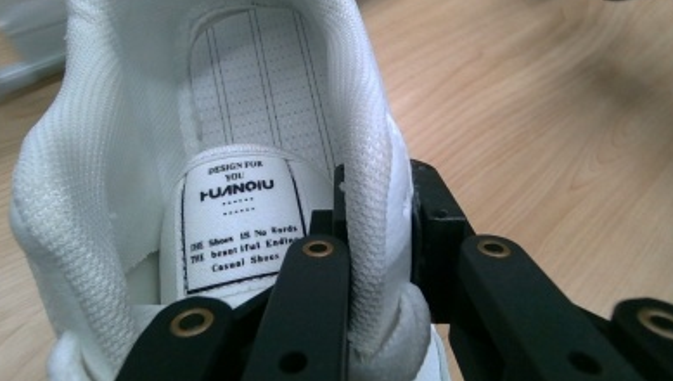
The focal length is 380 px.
depth from camera for pixel (376, 286)
(in cm) 7.4 centimeters
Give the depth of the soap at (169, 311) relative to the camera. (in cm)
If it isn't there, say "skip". skip
What's the depth of the sneaker at (237, 90) in this frame (cm)? If it isn't there, say "skip". 16.1 centimeters
